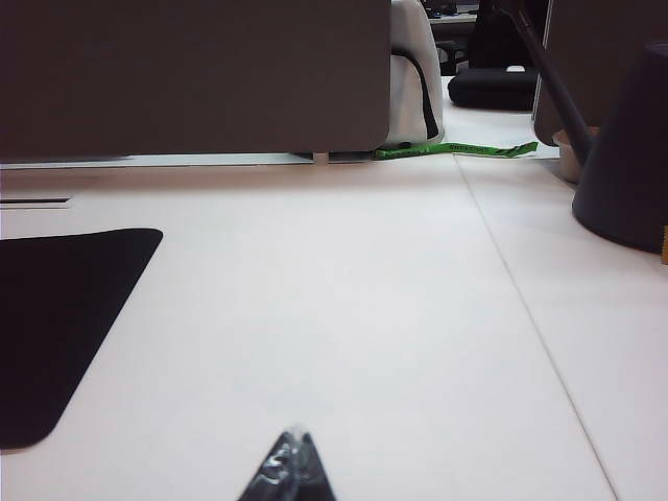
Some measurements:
* **which nearer the point at [136, 452] vs the point at [80, 353]:** the point at [136, 452]
* **the point at [185, 57] z-depth:** 64.4 cm
* **viewer distance to the point at [517, 138]:** 79.4 cm
